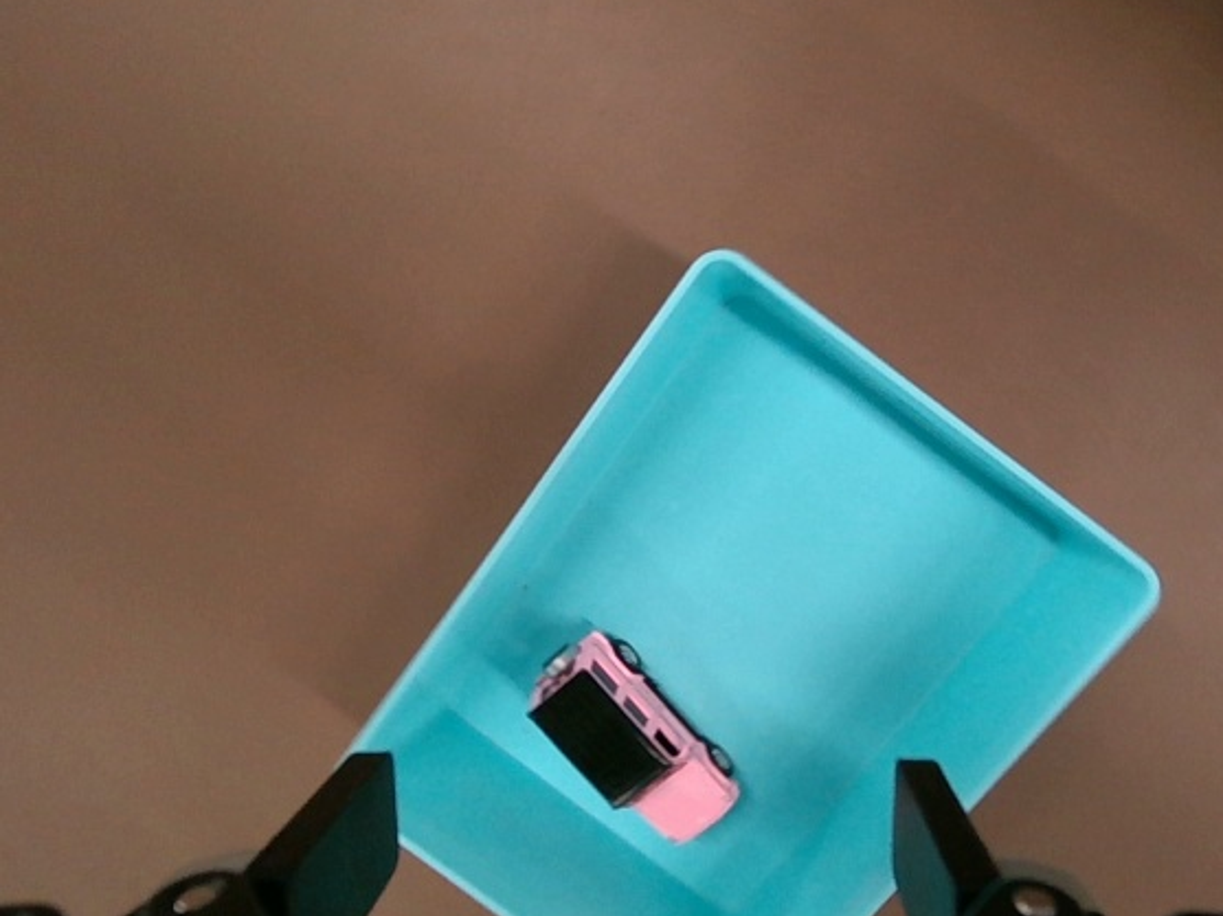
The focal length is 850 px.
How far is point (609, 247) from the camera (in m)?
0.449
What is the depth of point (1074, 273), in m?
0.428
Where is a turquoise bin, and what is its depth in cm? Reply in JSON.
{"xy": [857, 594], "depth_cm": 46.2}
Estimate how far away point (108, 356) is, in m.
0.488
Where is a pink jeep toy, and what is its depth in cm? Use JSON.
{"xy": [598, 706], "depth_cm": 43.3}
